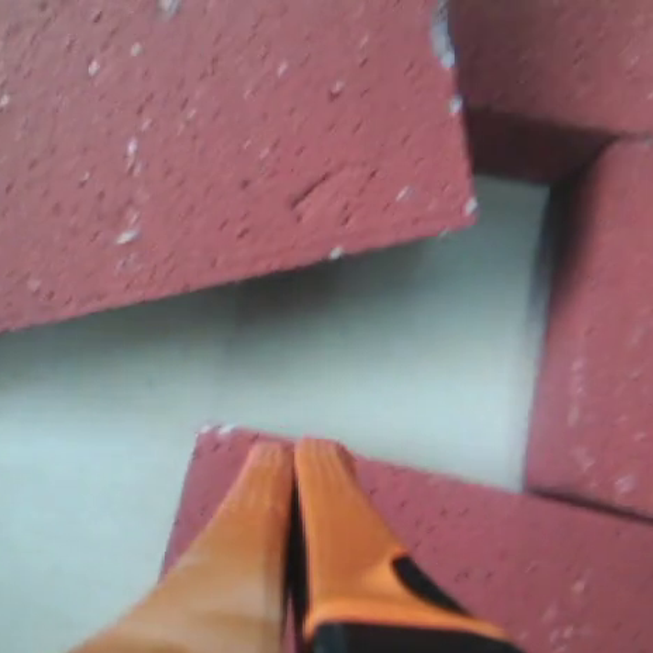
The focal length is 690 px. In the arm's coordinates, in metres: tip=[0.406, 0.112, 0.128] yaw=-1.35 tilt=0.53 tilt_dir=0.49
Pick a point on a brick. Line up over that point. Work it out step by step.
Brick: at (604, 594)
Going straight down, the gripper lands at: (349, 451)
Gap right in the picture ≈ 0.078 m
Gap up in the picture ≈ -0.036 m
Picture right, in the arm's axes = (cos(yaw), sin(yaw)) = (cos(-1.35), sin(-1.35)) = (0.219, -0.976)
Picture up, in the arm's axes = (-sin(yaw), cos(yaw)) = (0.976, 0.219)
Move = gap right * picture right + gap up * picture up = 0.078 * (0.219, -0.976) + (-0.036) * (0.976, 0.219) = (-0.018, -0.084) m
Goal = tip + move = (0.406, 0.112) + (-0.018, -0.084) = (0.388, 0.028) m
Distance to move = sqrt((-0.018)^2 + (-0.084)^2) = 0.086 m
Lined up before the move (within 0.02 m)? 0.086 >= 0.02, so no
